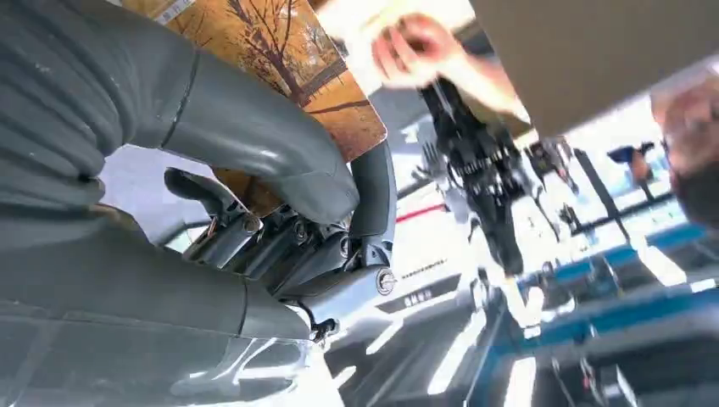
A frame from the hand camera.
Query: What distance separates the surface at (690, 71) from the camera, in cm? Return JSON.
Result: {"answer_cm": 18.6}
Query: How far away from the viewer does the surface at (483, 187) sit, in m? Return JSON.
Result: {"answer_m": 1.985}
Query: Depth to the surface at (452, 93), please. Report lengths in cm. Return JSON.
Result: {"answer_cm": 215.8}
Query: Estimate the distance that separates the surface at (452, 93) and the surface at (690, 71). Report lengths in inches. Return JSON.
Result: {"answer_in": 82.4}
